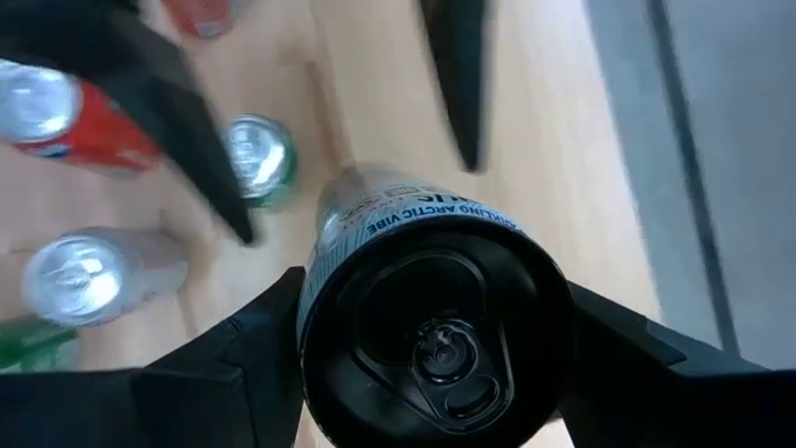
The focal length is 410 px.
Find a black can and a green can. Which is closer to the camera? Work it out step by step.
Black can: at (435, 325), depth: about 7.7 cm
Green can: at (261, 148), depth: about 27.2 cm
Comparison: 7.7 < 27.2
Closer: black can
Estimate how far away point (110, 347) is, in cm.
35.7
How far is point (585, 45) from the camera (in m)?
0.297
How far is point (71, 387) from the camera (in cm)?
3.6
